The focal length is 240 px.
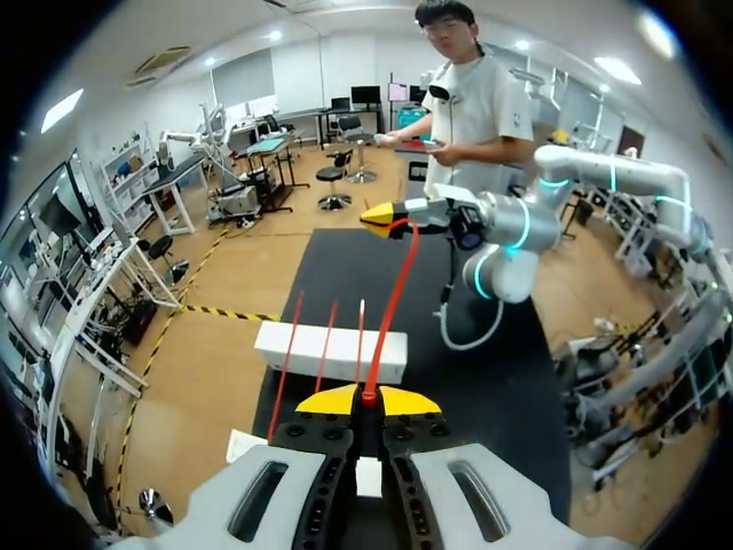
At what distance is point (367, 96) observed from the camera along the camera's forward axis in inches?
131.04

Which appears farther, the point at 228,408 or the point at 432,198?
the point at 228,408

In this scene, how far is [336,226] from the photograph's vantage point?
7.190 ft

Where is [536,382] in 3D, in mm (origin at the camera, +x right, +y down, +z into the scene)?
(380, 229, 433)

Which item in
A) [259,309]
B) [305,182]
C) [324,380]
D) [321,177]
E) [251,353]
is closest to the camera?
[324,380]

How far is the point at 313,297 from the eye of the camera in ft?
2.050

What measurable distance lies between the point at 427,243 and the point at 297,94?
193.17 inches

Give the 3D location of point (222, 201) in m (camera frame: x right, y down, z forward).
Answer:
(-1.595, -0.878, 2.133)

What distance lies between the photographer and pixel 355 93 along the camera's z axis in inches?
129.72

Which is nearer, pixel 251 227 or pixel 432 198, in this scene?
pixel 432 198

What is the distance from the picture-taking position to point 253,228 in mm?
2243

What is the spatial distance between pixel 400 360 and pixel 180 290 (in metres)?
2.204

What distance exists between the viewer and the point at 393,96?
3.204m

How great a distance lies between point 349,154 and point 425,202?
6.659ft

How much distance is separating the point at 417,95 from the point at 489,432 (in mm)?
4615

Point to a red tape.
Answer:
(389, 305)

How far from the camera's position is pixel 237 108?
3.729m

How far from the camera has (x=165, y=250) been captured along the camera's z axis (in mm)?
1569

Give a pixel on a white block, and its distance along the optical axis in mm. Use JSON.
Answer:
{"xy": [332, 350], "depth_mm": 403}
